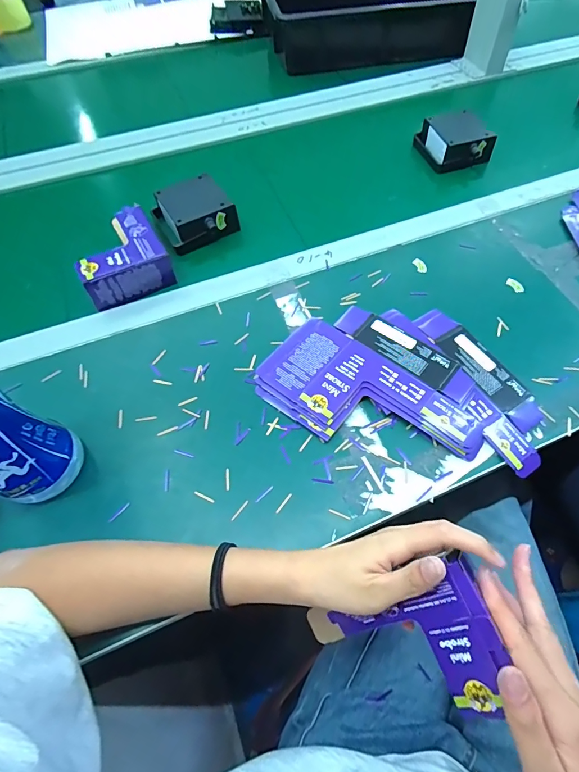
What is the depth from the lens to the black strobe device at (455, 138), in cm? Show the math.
Edge pixels: (413, 140), (496, 140)
Real size across the line of sight ≈ 12.9 cm
Size in pixels = 496 - 413 = 83 px
Focal length ≈ 400 px
Distance from the camera = focal length × real size / size in pixels = 400 × 12.9 / 83 = 62.2 cm
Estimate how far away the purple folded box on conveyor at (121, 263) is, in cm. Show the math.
Edge pixels: (122, 209), (164, 289)
Real size across the line of sight ≈ 10.9 cm
Size in pixels = √((164 - 122)² + (289 - 209)²) = 90 px
Distance from the camera = focal length × real size / size in pixels = 400 × 10.9 / 90 = 48.4 cm
